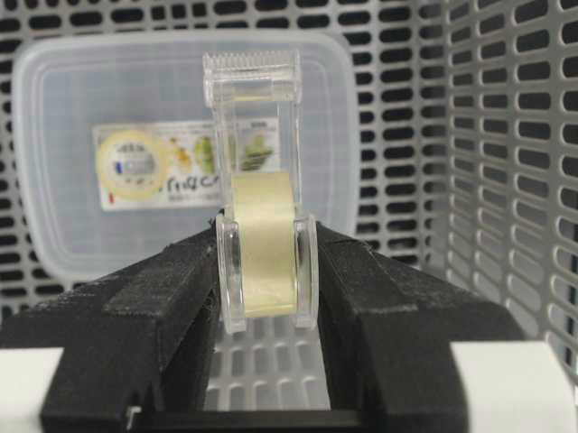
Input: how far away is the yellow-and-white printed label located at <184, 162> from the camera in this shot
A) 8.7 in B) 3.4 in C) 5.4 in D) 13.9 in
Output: D
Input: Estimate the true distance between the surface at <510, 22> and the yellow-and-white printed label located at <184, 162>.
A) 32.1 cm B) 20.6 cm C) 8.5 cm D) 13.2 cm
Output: B
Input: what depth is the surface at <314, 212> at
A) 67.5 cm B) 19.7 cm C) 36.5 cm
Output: C
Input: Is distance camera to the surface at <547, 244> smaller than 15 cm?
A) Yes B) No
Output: B
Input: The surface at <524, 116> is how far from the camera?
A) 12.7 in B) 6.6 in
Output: A
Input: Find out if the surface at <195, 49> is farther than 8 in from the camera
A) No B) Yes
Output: B
